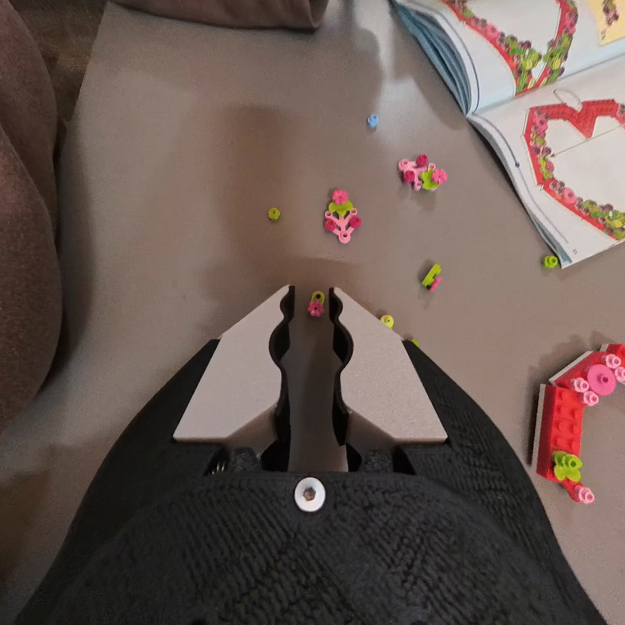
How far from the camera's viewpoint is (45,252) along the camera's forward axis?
0.445 ft

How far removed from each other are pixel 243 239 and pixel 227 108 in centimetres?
10.2

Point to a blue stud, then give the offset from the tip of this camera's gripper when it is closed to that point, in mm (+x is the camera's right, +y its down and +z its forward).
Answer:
(372,120), offset (43, -121, 30)

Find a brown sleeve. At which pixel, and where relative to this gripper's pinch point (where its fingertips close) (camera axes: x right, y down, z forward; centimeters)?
(27, 202), offset (-13.8, -4.0, -2.6)

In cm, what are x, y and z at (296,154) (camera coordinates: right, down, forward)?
(-1.1, -11.1, 18.3)

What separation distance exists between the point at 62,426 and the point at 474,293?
0.260 meters

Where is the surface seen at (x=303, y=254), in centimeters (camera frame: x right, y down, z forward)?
(-0.6, -3.8, 17.1)

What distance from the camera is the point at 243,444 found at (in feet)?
0.216

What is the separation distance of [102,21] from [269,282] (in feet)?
0.816

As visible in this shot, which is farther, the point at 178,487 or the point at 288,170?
the point at 288,170

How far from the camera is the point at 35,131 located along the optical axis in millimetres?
150

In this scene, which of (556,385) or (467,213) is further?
(467,213)

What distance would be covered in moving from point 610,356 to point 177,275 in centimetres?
25.6

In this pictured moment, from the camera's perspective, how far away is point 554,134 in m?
0.176

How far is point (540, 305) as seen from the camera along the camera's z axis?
165mm

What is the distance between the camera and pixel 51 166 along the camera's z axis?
0.547 ft

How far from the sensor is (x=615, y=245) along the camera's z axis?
0.171 metres

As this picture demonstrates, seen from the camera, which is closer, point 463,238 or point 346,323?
point 346,323

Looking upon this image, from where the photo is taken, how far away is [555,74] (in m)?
0.188
